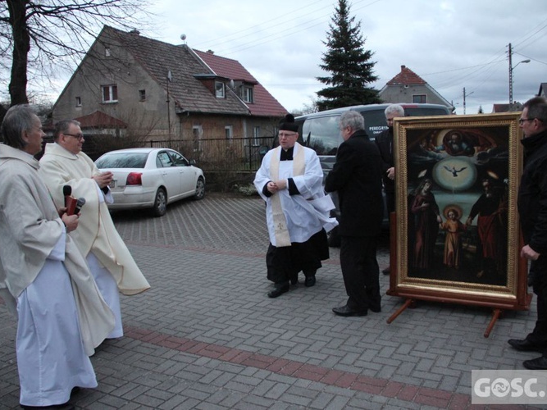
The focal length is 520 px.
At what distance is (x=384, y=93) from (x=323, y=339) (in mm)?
57866

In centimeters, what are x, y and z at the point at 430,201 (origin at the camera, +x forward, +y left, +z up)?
(507, -153, 4)

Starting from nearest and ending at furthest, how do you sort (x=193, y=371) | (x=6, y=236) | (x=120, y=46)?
1. (x=6, y=236)
2. (x=193, y=371)
3. (x=120, y=46)

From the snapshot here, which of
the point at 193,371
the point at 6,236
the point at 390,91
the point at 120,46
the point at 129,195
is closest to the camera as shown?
the point at 6,236

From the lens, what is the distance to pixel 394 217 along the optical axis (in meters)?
5.27

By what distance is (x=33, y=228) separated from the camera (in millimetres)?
3310

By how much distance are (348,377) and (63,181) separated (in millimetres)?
2744

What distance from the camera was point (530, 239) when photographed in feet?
12.5

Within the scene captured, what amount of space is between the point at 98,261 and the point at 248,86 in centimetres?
3391

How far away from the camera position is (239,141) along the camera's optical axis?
17.1 metres

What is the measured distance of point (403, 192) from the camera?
5.17 metres

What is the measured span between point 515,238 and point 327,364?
2.08m

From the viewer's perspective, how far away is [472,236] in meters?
4.90

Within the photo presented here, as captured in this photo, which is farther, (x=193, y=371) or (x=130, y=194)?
(x=130, y=194)

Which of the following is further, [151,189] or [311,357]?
[151,189]

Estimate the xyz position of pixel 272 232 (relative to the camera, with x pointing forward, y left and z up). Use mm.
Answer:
(6020, 10, -317)

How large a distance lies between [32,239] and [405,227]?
11.3 ft

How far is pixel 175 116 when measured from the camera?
29973mm

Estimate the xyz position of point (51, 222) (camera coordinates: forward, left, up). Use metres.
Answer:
(3.44, 1.47, -0.12)

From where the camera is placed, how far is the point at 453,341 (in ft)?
14.7

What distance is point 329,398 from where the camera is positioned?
3590 millimetres

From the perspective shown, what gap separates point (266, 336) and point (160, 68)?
2920 centimetres

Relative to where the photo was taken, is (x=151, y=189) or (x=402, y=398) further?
(x=151, y=189)
